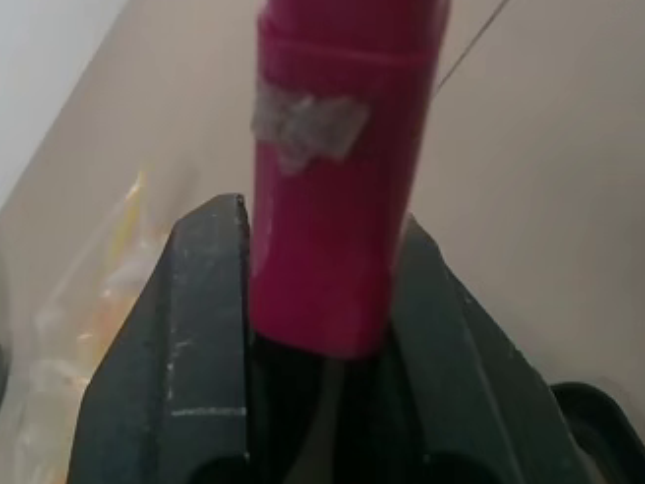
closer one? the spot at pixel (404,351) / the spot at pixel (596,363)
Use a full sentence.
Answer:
From the camera's viewpoint, the closer of the spot at pixel (404,351) and the spot at pixel (596,363) is the spot at pixel (404,351).
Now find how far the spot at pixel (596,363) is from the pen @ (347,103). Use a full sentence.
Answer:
The direct distance between the pen @ (347,103) and the spot at pixel (596,363) works out to 14.9 cm.
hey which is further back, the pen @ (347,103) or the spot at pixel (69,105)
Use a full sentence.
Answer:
Of the two, the pen @ (347,103) and the spot at pixel (69,105), the farther is the spot at pixel (69,105).
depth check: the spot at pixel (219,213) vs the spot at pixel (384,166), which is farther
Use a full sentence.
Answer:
Of the spot at pixel (219,213) and the spot at pixel (384,166), the one sitting further away is the spot at pixel (219,213).
